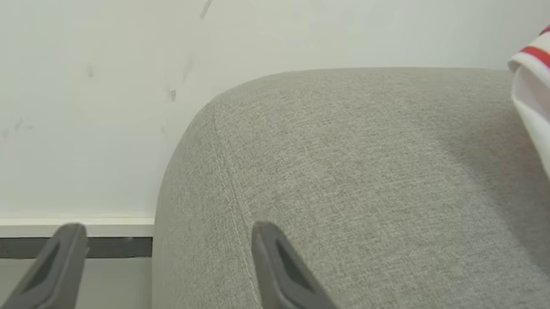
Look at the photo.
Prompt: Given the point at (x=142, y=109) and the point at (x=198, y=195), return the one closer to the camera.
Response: The point at (x=198, y=195)

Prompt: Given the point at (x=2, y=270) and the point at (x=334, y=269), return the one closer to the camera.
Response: The point at (x=334, y=269)

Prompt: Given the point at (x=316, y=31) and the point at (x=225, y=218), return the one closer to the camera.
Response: The point at (x=225, y=218)

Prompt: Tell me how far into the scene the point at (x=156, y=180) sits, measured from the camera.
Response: ~51.6 centimetres

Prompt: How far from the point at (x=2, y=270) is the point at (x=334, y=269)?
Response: ~54.1 centimetres

